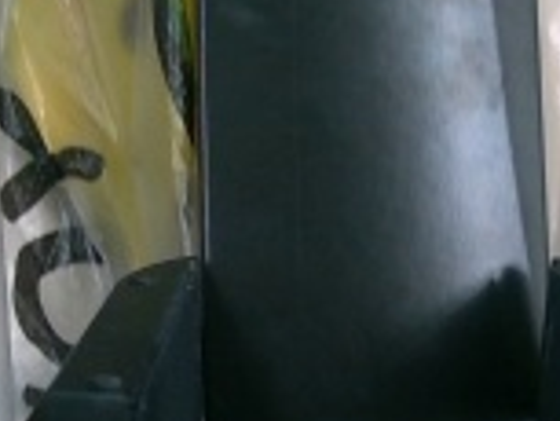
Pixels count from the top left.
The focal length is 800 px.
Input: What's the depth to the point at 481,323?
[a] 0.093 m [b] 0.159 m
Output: [a] 0.093 m
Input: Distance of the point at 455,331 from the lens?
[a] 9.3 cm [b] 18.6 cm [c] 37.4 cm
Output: [a] 9.3 cm
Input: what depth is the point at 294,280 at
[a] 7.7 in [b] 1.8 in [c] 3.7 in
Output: [c] 3.7 in
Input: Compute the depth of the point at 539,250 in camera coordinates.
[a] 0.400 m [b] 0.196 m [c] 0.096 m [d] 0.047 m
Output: [c] 0.096 m
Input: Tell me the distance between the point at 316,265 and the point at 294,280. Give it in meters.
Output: 0.003 m
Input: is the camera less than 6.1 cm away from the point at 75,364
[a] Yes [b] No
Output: [b] No
